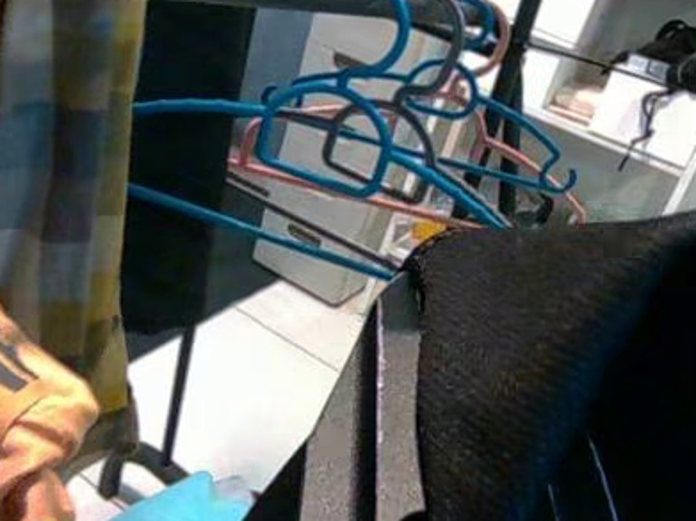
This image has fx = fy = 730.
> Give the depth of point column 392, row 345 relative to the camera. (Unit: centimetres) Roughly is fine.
about 8 centimetres
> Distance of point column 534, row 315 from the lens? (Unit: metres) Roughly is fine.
about 0.07 metres
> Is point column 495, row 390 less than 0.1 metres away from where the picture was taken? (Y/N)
Y
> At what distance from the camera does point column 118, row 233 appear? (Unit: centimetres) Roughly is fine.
about 38 centimetres
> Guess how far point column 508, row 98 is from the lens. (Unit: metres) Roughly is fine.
about 0.62 metres
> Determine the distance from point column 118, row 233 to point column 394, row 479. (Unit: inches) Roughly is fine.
about 13 inches
